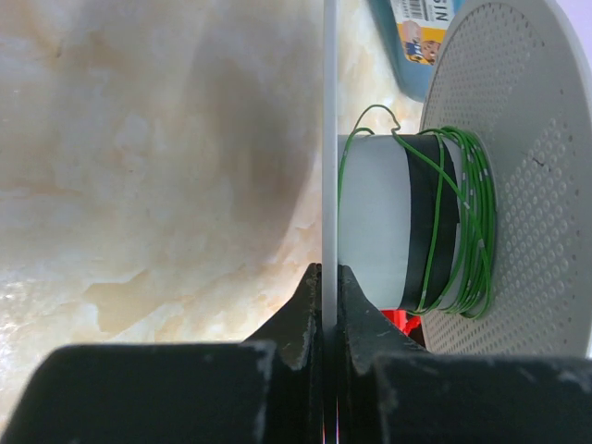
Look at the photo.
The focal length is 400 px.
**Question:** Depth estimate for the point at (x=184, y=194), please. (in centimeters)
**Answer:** 21.2

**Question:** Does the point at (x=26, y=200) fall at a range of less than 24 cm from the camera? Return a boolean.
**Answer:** true

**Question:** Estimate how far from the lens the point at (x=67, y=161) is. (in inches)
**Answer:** 6.5

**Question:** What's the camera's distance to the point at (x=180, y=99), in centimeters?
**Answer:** 19.8

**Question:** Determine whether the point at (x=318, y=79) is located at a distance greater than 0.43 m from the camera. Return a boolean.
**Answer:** false

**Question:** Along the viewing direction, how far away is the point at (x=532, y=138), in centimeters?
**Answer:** 11.7

